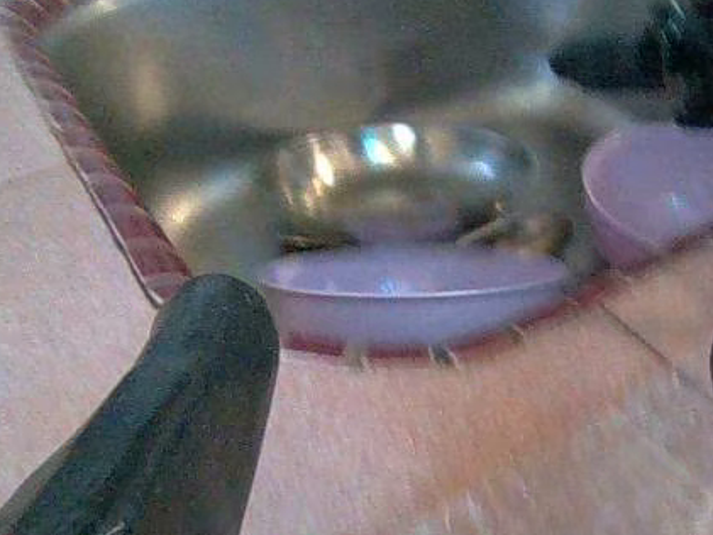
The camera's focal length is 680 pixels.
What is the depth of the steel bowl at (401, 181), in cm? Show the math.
Real size: about 18.3 cm
Endpoints: (276, 188), (527, 175)
Apparent size = sqrt((527 - 276)^2 + (188 - 175)^2) = 251 px
Distance from the camera = focal length * real size / apparent size = 680 * 18.3 / 251 = 49.6 cm
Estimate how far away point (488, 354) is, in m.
0.179
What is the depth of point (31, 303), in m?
0.181
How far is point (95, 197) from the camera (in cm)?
21.5
